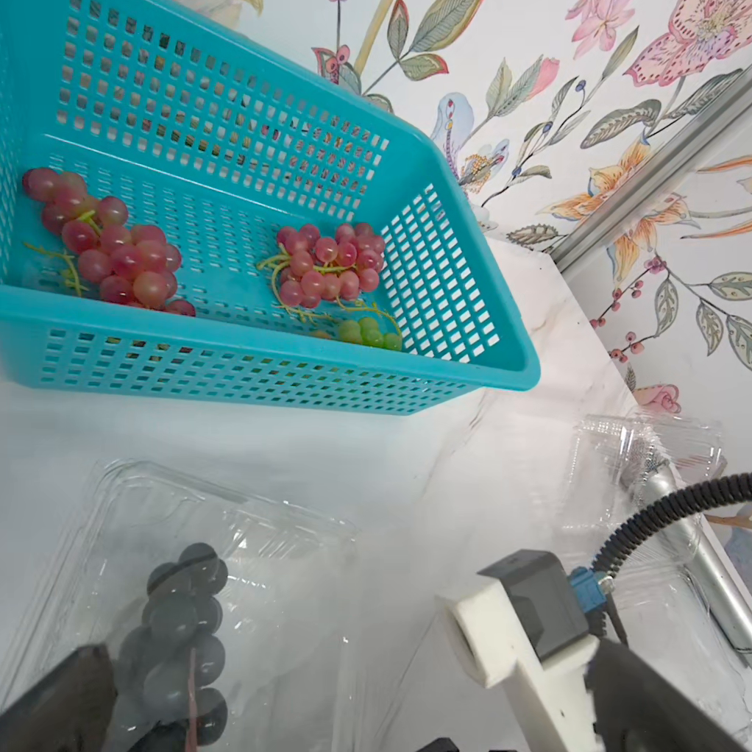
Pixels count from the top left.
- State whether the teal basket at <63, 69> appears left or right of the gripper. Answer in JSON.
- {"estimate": "left"}
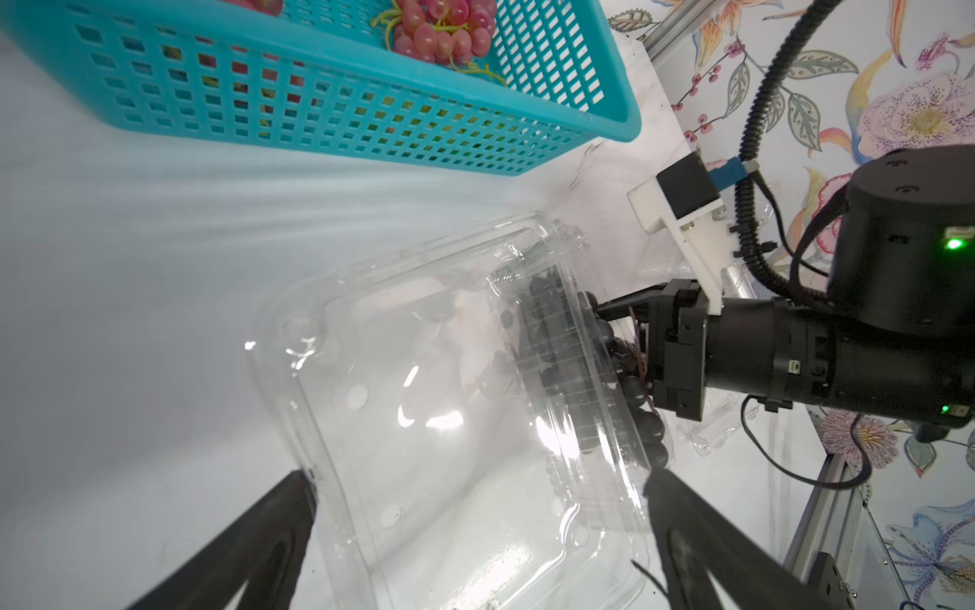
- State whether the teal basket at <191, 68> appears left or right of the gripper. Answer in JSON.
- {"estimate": "left"}
